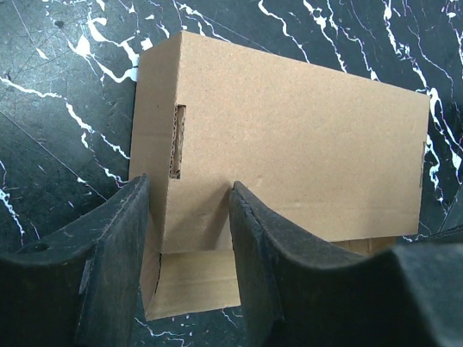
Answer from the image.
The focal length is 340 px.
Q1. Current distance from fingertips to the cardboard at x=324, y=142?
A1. about 77 millimetres

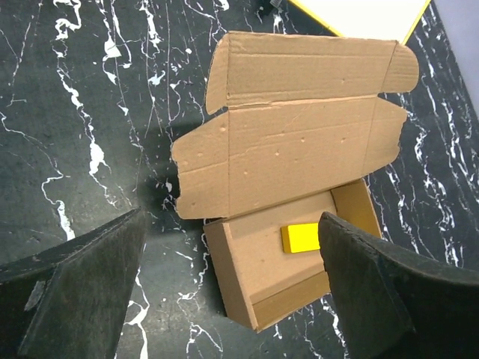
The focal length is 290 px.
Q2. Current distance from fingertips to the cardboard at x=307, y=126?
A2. about 139 millimetres

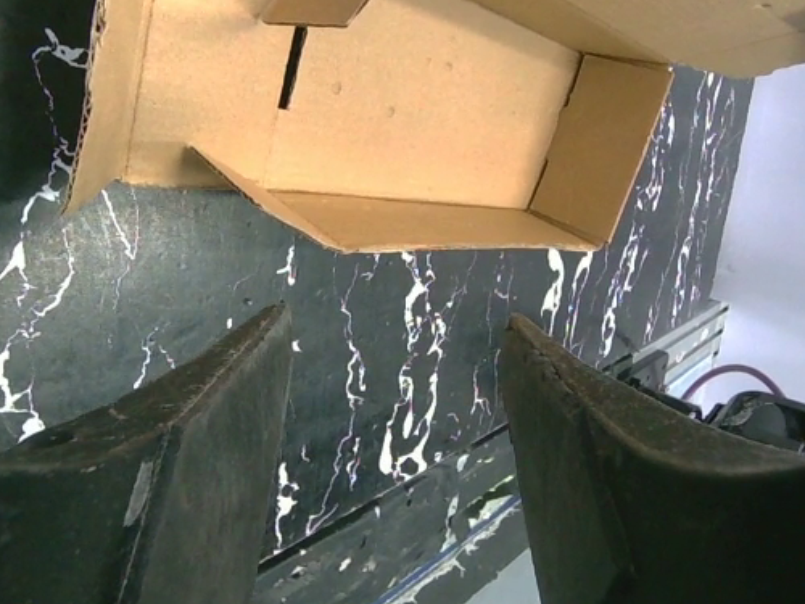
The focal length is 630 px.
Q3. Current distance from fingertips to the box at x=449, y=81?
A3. about 151 millimetres

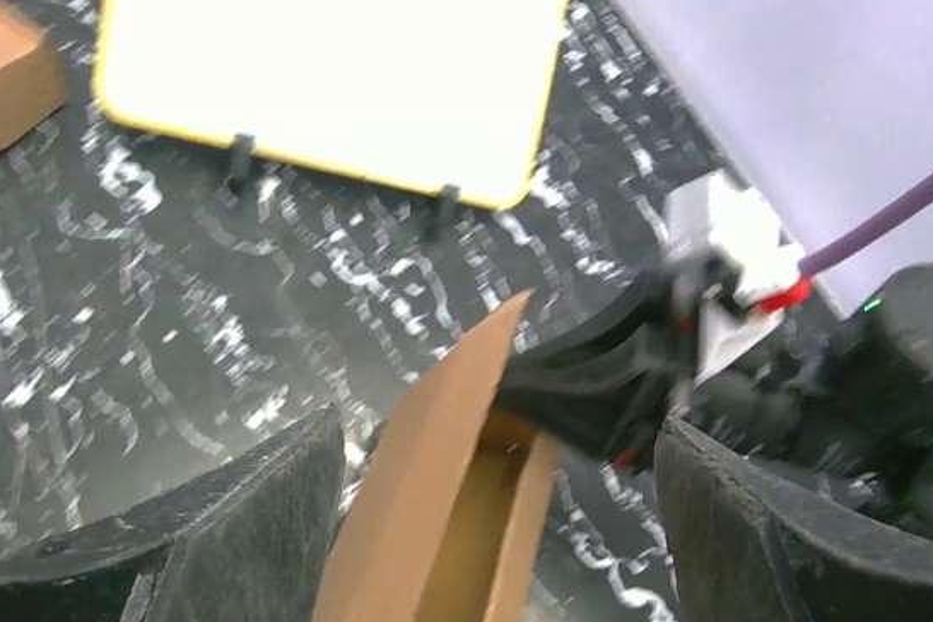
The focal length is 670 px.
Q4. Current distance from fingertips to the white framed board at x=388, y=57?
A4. about 400 millimetres

